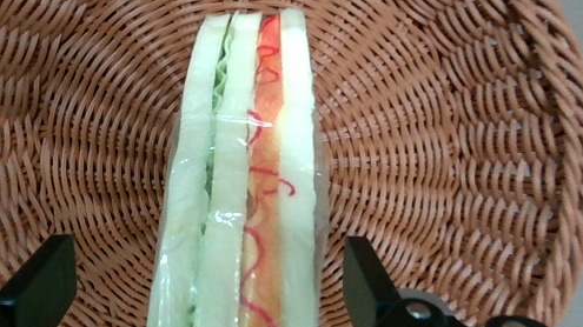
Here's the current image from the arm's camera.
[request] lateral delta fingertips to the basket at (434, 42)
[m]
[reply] Right by 0.104 m.
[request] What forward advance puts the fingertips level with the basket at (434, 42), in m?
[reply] About 0.072 m.
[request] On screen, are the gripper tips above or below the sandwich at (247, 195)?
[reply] Below.
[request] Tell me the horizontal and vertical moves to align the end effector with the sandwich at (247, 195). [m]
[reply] Right by 0.012 m, up by 0.022 m.
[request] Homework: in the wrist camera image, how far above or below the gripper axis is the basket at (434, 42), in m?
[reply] Up by 0.068 m.
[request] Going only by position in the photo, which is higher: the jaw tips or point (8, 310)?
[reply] The jaw tips.
